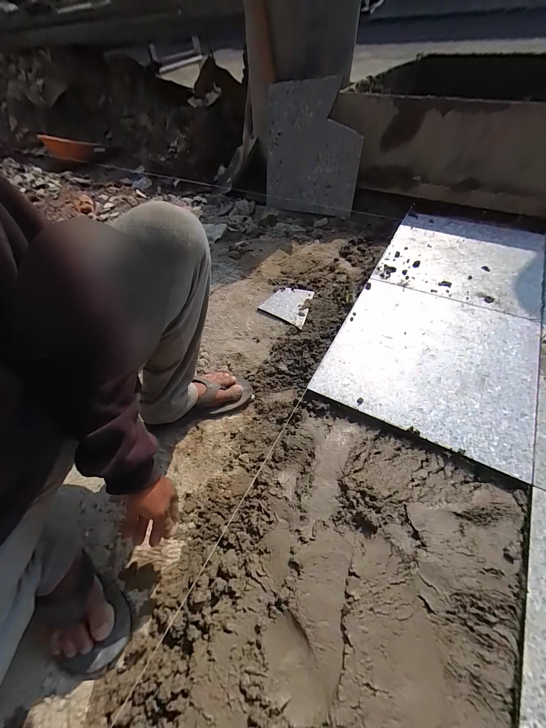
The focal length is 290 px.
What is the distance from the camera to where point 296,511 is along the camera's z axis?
470 millimetres

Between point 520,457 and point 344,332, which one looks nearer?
point 520,457

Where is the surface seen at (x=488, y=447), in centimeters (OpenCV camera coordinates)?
(37.5, 14.6, 49.6)

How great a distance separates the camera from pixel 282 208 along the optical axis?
1228 millimetres

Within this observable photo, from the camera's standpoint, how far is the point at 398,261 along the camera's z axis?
0.82 metres

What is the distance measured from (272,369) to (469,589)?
20.00 inches

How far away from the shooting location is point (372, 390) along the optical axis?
0.58 metres

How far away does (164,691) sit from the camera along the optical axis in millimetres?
364

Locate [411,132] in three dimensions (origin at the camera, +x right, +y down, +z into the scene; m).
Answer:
(0.440, -0.738, 0.909)

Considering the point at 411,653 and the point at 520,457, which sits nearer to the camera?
the point at 411,653

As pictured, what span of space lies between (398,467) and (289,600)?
0.27 metres

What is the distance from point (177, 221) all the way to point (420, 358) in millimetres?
537

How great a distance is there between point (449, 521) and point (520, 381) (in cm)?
32.7

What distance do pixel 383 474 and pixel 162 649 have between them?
0.42m

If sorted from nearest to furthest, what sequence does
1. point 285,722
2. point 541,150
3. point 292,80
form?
point 285,722 < point 541,150 < point 292,80

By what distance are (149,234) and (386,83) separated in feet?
4.45

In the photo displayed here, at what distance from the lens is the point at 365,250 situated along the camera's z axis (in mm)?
962

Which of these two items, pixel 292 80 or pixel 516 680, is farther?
pixel 292 80

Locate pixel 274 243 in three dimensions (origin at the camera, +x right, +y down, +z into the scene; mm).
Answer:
(4, -455, 1075)

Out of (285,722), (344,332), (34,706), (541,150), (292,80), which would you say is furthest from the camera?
(292,80)

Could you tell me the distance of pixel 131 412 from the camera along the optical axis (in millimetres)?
350

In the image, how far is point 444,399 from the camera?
21.89 inches

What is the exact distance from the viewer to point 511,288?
0.72 meters
